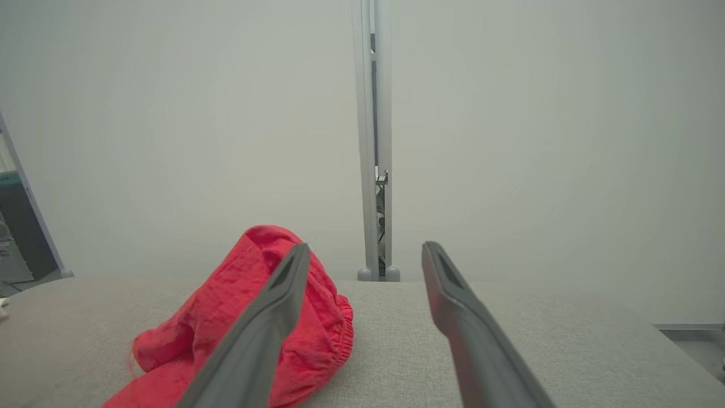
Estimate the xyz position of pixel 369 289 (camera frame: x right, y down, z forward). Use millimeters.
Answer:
(13, 131, 426)

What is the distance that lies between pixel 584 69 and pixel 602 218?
0.336 metres

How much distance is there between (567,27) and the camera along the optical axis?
0.529 metres

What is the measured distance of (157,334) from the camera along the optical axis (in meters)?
0.256

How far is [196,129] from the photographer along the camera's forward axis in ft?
2.215

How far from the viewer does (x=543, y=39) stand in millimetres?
543

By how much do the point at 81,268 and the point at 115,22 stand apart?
70.7 cm

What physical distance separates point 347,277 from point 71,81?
2.787 feet

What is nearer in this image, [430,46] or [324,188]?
[430,46]

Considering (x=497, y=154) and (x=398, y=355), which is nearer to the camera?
(x=398, y=355)

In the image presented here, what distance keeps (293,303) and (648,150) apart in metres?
0.813

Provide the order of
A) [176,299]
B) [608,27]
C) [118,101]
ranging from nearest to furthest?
[176,299] → [608,27] → [118,101]

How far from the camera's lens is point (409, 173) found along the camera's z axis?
671 millimetres

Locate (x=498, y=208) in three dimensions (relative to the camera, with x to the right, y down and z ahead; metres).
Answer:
(0.329, 0.013, 0.668)

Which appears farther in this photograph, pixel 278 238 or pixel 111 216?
pixel 111 216

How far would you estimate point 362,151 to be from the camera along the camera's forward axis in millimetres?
667

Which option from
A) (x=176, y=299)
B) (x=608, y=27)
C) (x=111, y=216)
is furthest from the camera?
(x=111, y=216)

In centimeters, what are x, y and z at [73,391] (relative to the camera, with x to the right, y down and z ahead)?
(-28.7, 18.9, 26.3)

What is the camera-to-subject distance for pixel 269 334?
0.252ft

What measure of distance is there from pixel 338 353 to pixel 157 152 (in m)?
0.718

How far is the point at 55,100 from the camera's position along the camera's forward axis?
67.1 cm

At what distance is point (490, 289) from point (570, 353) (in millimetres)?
132

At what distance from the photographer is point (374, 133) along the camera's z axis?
67.0 cm
